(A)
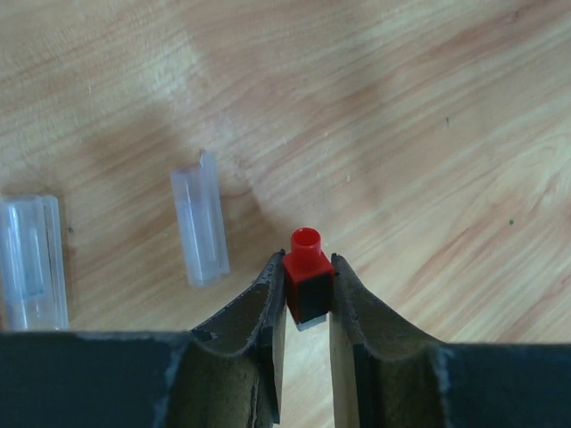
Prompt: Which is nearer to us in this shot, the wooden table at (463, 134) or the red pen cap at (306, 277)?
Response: red pen cap

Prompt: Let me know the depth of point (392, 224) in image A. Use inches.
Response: 6.8

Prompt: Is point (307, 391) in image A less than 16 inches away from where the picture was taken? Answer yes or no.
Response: yes

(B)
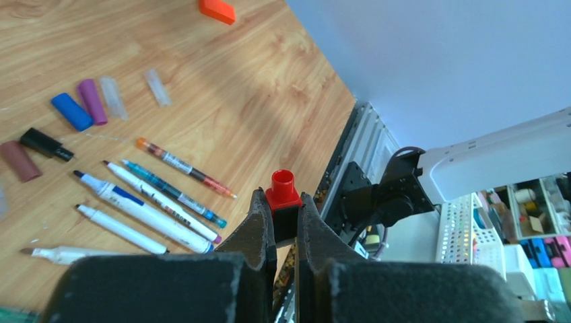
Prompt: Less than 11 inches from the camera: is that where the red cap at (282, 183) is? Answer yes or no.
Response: yes

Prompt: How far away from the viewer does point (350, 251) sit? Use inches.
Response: 3.1

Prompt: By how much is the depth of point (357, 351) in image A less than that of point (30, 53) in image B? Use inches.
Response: 7.2

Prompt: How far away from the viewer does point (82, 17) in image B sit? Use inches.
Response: 11.2

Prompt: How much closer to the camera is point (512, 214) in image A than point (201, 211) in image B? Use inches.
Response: 3.7

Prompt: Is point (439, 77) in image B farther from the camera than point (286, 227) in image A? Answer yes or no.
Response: yes

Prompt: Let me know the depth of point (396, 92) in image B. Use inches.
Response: 25.8

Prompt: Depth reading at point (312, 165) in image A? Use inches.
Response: 5.8

